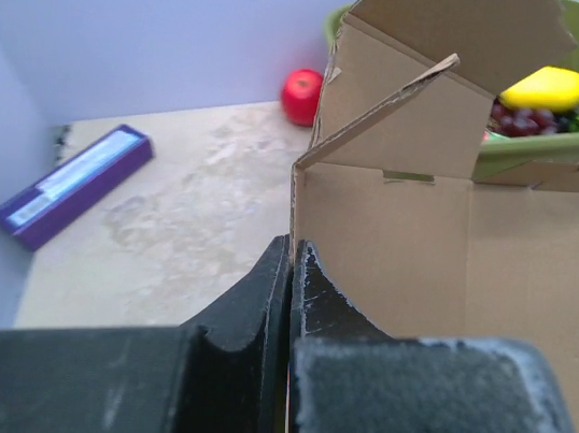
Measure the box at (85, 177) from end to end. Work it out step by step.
Physical span ≈ 18.7 cm
Edge pixels: (9, 234), (145, 135)
Span in the image = √((145 − 9)² + (234 − 135)²) = 168 px
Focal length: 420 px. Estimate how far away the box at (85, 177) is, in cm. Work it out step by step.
Depth = focal length × physical span / span in the image = 420 × 18.7 / 168 = 46.8 cm
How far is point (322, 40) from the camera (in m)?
0.605
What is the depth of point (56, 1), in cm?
49.7
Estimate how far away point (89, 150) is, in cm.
52.1
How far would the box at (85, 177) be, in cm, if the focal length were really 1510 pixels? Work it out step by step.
Depth = focal length × physical span / span in the image = 1510 × 18.7 / 168 = 168.1 cm
